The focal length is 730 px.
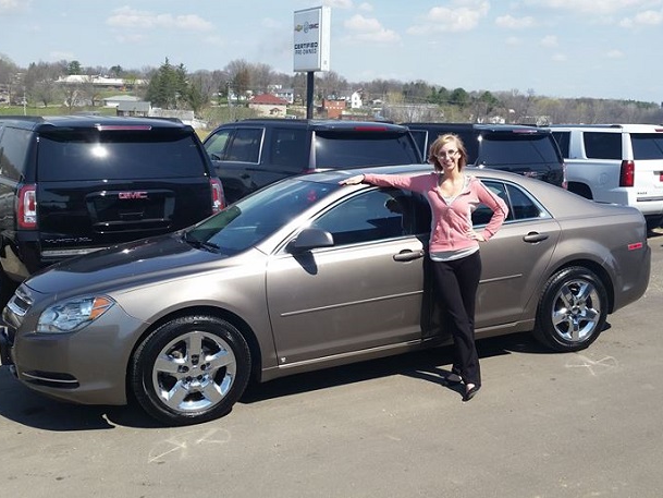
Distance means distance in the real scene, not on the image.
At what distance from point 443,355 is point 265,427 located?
75.2 inches

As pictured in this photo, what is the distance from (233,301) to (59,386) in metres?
1.10

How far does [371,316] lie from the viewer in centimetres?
484

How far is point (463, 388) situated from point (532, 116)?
74.8 ft

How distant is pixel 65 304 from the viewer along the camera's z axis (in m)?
4.24

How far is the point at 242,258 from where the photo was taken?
14.9ft

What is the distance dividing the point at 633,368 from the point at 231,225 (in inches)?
124

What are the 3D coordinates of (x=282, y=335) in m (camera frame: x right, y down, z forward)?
(-0.31, 0.54, 4.58)

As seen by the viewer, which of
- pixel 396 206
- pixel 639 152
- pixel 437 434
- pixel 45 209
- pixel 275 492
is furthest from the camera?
pixel 639 152

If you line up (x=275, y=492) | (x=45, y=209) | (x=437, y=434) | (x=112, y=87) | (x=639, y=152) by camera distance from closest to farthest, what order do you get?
(x=275, y=492)
(x=437, y=434)
(x=45, y=209)
(x=639, y=152)
(x=112, y=87)

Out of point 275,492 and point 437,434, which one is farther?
point 437,434

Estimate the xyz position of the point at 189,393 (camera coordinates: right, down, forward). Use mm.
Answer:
(-844, 863, 4372)

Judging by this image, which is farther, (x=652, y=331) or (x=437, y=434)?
(x=652, y=331)

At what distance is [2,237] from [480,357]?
13.9 feet

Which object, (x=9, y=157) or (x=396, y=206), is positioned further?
(x=9, y=157)

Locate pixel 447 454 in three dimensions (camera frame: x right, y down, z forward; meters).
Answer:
(0.63, 1.11, 3.96)

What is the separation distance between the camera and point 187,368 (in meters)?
4.35

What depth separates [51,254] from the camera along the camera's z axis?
6123 mm

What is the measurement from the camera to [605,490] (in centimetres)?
357

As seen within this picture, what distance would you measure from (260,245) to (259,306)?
405 millimetres

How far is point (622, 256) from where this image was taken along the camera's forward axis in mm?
5881

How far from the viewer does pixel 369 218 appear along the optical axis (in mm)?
5000

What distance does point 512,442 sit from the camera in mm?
4116
